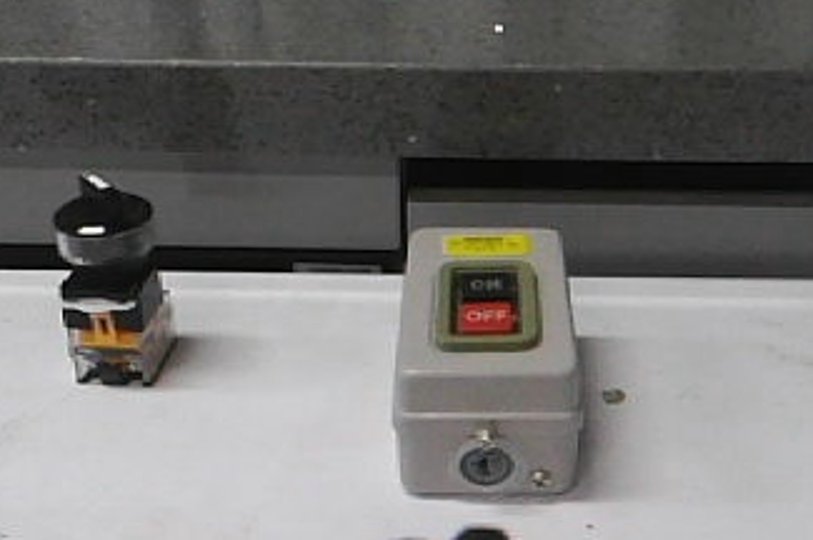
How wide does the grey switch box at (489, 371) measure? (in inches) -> 2.2
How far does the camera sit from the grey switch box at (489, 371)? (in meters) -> 0.371
